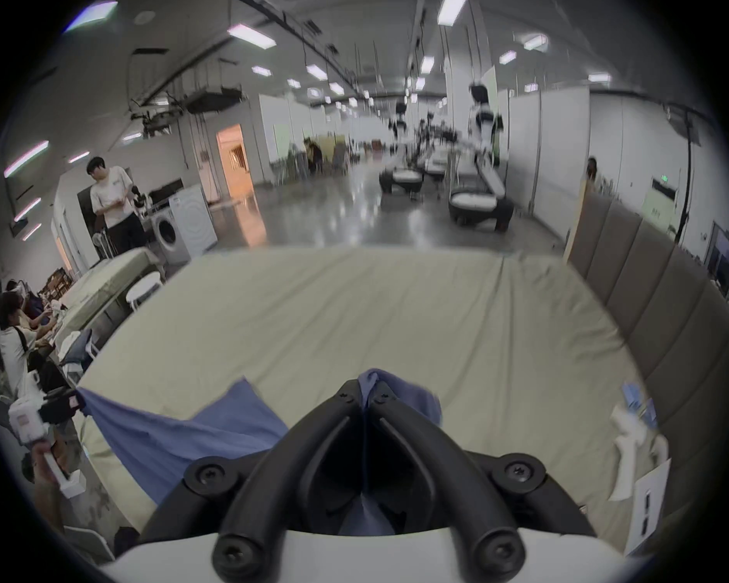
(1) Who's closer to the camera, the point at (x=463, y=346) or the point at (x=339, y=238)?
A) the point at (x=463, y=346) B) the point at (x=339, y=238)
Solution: A
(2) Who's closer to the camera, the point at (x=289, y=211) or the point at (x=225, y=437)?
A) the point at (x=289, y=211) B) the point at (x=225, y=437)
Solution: B
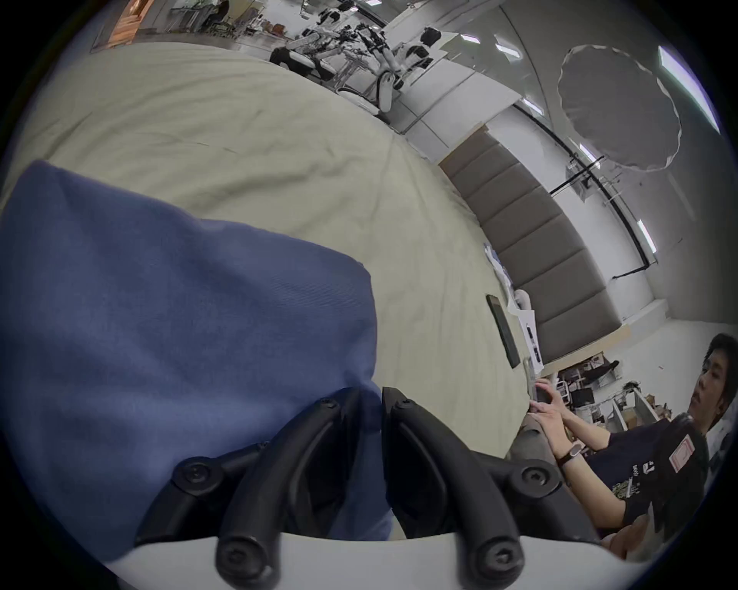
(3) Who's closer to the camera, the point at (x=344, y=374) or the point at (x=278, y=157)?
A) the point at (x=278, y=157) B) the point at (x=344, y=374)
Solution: B
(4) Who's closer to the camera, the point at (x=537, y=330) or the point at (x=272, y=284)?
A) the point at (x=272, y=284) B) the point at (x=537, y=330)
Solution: A
